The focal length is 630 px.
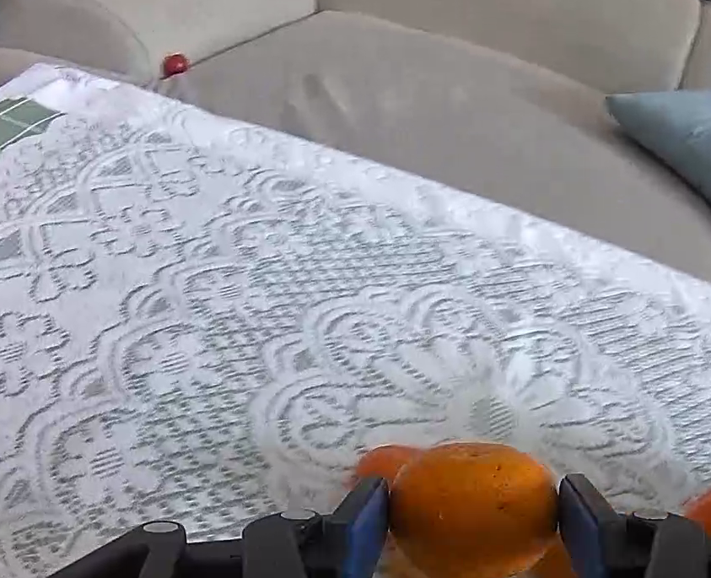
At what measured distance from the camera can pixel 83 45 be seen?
0.711 meters

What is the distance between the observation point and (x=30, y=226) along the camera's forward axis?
0.404 metres

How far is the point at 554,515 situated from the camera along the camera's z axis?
0.133 m

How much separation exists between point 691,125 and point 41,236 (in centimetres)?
74.2

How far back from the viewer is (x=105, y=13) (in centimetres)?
70.9

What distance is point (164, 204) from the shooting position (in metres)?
0.458

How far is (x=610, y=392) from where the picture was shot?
1.254 ft

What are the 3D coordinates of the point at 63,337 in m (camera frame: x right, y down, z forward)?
(-0.167, 0.024, 0.330)

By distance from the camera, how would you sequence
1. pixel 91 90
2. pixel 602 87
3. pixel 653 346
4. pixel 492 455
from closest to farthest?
pixel 492 455 → pixel 653 346 → pixel 91 90 → pixel 602 87

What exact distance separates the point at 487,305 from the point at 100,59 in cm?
58.9

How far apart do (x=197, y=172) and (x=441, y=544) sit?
1.422 feet

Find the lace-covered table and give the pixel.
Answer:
(156, 299)

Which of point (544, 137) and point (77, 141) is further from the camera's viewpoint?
point (544, 137)

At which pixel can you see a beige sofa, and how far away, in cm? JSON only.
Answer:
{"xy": [493, 29], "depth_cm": 114.2}

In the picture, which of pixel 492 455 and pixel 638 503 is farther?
pixel 638 503

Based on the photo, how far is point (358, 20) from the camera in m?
1.050

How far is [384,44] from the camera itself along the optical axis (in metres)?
0.902

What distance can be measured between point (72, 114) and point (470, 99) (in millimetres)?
479

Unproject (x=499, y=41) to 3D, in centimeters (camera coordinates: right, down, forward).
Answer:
(26.3, -48.8, 114.4)
